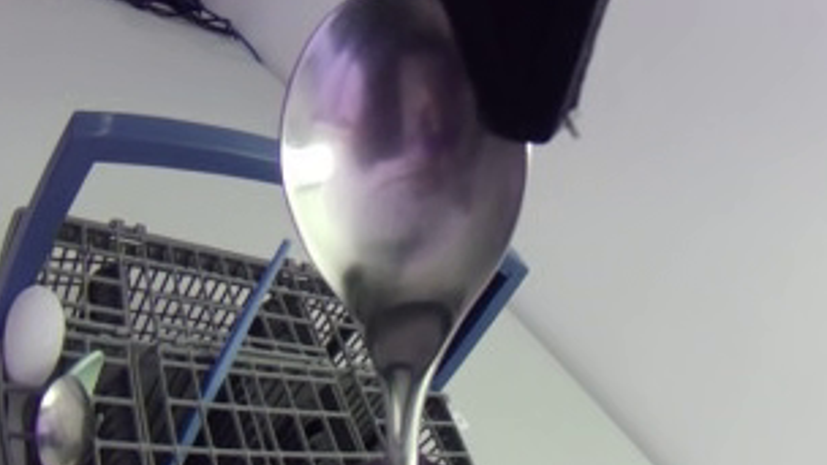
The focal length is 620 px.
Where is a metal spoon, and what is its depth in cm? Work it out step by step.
Position in the image: (401, 153)
Edges: (311, 261), (523, 182)
Size in the image = √((523 − 311)² + (261 − 182)²) = 226 px
Physical size ≈ 4.0 cm
Depth = focal length × physical size / size in the image = 620 × 4.0 / 226 = 11.0 cm
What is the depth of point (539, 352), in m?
0.76
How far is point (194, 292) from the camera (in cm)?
28.7
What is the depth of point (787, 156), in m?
0.60
